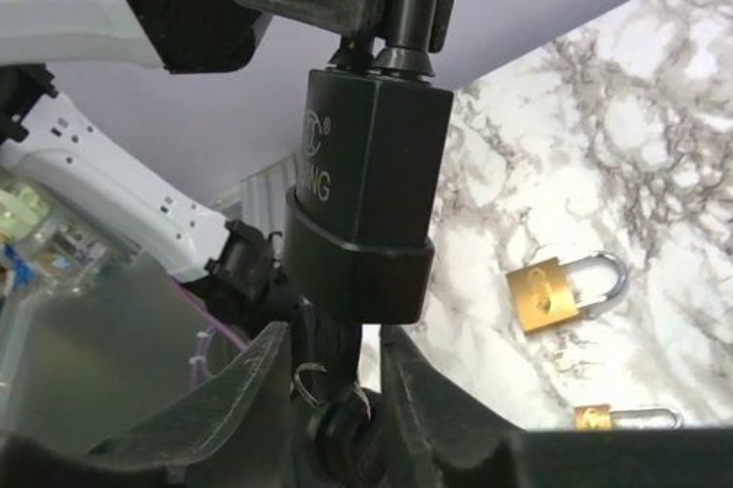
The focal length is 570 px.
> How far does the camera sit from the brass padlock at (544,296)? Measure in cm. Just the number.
51.1
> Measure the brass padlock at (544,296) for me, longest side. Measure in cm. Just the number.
9.9
